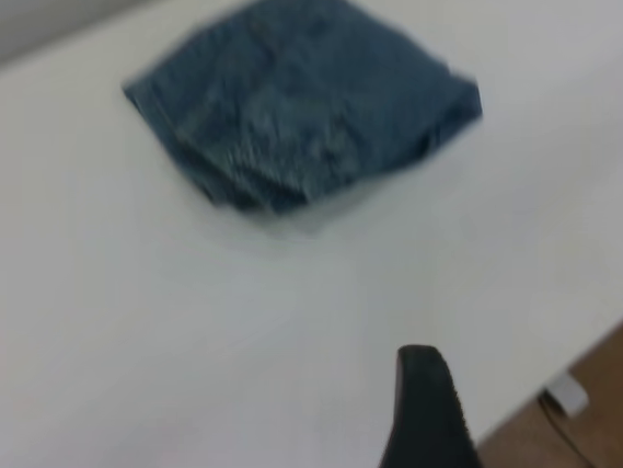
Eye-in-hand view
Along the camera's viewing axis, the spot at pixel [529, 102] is 26.4 inches out.
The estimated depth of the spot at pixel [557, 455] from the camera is 46.2 inches.
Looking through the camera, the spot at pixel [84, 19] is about 31.1 inches away.
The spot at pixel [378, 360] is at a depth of 20.7 inches.
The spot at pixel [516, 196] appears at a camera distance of 24.0 inches.
